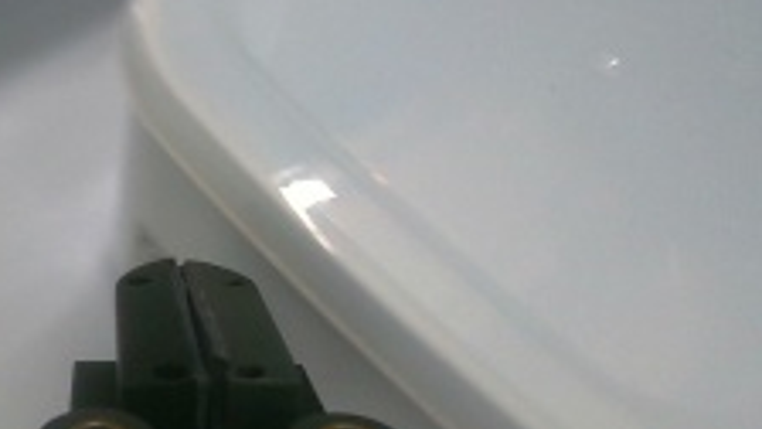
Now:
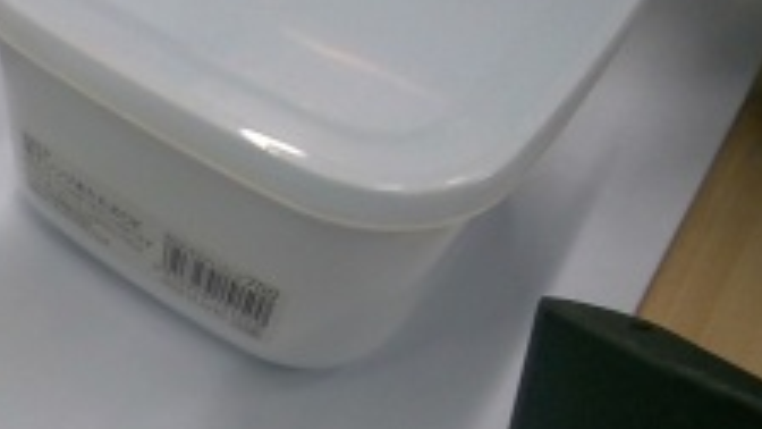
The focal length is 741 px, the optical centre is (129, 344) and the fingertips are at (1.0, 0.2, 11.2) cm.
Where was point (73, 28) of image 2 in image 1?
[238, 141]
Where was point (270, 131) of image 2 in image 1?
[483, 354]
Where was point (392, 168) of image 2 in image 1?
out of view
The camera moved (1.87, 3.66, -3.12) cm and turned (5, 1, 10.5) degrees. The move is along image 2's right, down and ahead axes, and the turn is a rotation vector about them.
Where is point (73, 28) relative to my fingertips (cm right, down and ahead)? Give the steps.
Same point in image 1: (238, 141)
Lens distortion: small
Corrected for the turn = (238, 141) rotated by (-5, -1, -10.5) degrees = (191, 194)
Disparity in y = 194 - 28 = 166 px
Pixels from centre = 194 - 344 = -150 px
Depth = (focal length * move down - pixels from centre * move ahead) / disparity = (741 * 3.66 - (-150) * (-3.12)) / 166 = (2712.06 - 468) / 166 = 2244.06 / 166 = 13.5 cm
Right of the camera = (x - centre x) * depth / focal length = (73 - 129) * 13.5 / 741 = -1.0 cm
Down from the camera = (y - centre y) * depth / focal length = (28 - 344) * 13.5 / 741 = -5.8 cm
Offset = (right, down, depth) - fingertips = (-1.0, -5.8, 13.5) - (1.0, 0.2, 11.2) = (-2.0, -6.0, 2.3) cm
Between the fingers? no
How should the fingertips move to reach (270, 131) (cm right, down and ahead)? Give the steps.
Same point in image 1: (483, 354)
Lens distortion: small
Corrected for the turn = (483, 354) rotated by (-5, -1, -10.5) degrees = (470, 355)
Disparity in y = 355 - 131 = 224 px
Pixels from centre = 355 - 344 = 11 px
Depth = (focal length * move down - pixels from centre * move ahead) / disparity = (741 * 3.66 - 11 * (-3.12)) / 224 = (2712.06 - (-34.32)) / 224 = 2746.38 / 224 = 12.3 cm
Right of the camera = (x - centre x) * depth / focal length = (270 - 129) * 12.3 / 741 = 2.3 cm
Down from the camera = (y - centre y) * depth / focal length = (131 - 344) * 12.3 / 741 = -3.5 cm
Offset = (right, down, depth) - fingertips = (2.3, -3.5, 12.3) - (1.0, 0.2, 11.2) = (1.3, -3.7, 1.1) cm
Between the fingers? no
